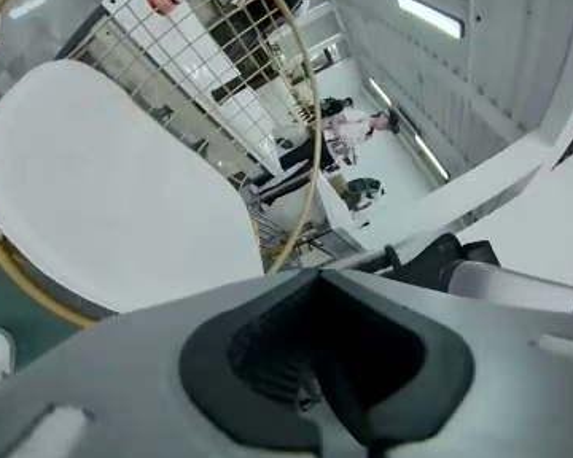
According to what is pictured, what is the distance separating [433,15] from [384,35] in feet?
6.902

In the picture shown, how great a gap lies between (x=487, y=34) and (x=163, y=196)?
9.213ft

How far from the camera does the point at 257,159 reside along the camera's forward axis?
0.724m

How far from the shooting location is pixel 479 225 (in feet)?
6.845

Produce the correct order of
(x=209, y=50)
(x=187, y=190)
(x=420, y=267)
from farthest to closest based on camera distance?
(x=420, y=267) > (x=209, y=50) > (x=187, y=190)

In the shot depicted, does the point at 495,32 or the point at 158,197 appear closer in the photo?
the point at 158,197

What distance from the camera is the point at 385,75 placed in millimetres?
4126

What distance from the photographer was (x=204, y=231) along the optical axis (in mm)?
334

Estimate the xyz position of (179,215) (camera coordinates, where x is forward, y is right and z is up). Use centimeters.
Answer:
(30.4, -13.8, 1.3)

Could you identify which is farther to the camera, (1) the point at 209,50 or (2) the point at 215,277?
(1) the point at 209,50

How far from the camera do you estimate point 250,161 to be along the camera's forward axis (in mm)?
726

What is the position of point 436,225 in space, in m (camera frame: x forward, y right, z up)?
(1.611, 1.099, -0.023)

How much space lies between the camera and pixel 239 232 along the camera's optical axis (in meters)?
0.403

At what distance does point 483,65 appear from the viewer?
1.632 m

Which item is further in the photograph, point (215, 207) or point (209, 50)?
point (209, 50)

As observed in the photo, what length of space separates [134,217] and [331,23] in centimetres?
556.2

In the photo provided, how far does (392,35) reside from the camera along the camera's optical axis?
9.397ft

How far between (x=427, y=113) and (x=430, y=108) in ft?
0.850

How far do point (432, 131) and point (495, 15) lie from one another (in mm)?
2810

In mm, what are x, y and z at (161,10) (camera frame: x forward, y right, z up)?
(321, -268, 406)

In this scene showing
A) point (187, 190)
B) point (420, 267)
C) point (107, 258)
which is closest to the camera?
point (107, 258)

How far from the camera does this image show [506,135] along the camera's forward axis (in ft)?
5.754

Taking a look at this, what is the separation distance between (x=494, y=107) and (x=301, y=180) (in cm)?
242.1
